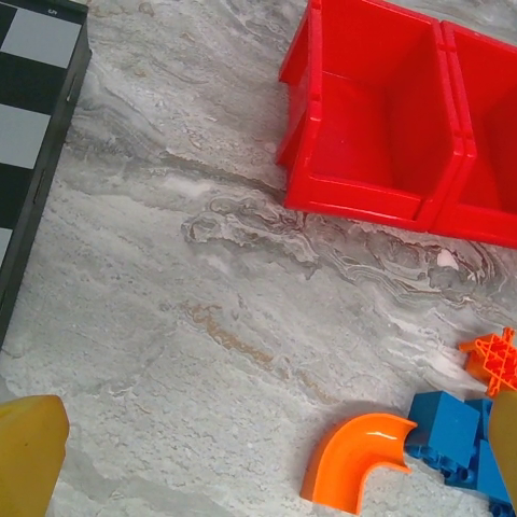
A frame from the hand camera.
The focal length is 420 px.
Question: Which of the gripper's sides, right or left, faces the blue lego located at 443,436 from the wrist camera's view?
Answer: Right.

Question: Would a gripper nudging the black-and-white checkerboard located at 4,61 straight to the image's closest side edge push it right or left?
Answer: Left.

